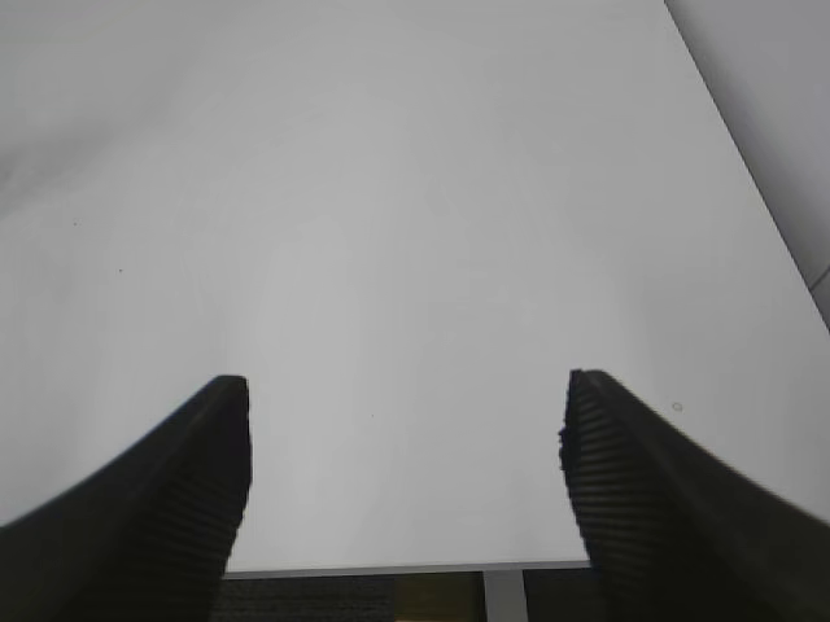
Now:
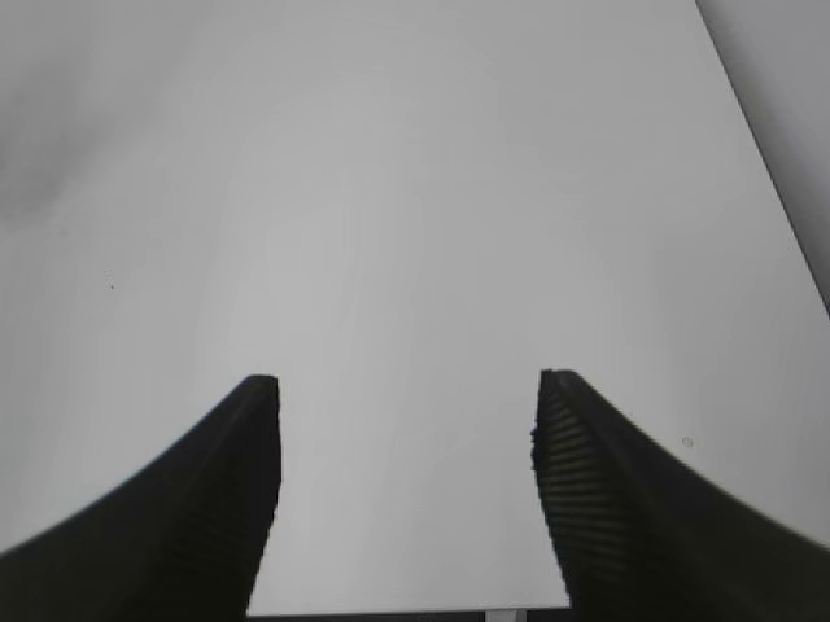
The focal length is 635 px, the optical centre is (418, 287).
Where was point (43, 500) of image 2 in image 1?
[48, 464]
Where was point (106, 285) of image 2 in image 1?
[115, 268]
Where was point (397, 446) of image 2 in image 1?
[397, 413]
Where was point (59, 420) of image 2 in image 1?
[66, 389]
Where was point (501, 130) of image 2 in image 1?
[492, 131]
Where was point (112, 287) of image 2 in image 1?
[120, 269]
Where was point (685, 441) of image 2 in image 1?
[676, 407]
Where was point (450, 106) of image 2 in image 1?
[444, 111]
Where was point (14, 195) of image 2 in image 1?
[28, 187]
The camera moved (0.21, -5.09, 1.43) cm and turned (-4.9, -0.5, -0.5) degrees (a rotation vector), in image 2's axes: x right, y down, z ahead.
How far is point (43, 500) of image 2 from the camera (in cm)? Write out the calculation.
In image 1: (48, 464)
Lens distortion: small
Corrected for the turn = (48, 464) rotated by (4.9, 0.5, 0.5) degrees = (61, 403)
Parallax in y = 403 - 500 = -97 px
Pixels from centre = 403 - 287 = 116 px
Depth = (focal length · move down - pixels from centre · move ahead) / parallax = (635 · (-5.09) - 116 · 1.43) / (-97) = (-3232.15 - 165.88) / (-97) = -3398.03 / (-97) = 35.0 cm
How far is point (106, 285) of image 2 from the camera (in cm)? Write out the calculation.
In image 1: (115, 268)
Lens distortion: small
Corrected for the turn = (115, 268) rotated by (4.9, 0.5, 0.5) degrees = (120, 211)
Parallax in y = 211 - 285 = -74 px
Pixels from centre = 211 - 287 = -76 px
Depth = (focal length · move down - pixels from centre · move ahead) / parallax = (635 · (-5.09) - (-76) · 1.43) / (-74) = (-3232.15 - (-108.68)) / (-74) = -3123.47 / (-74) = 42.2 cm
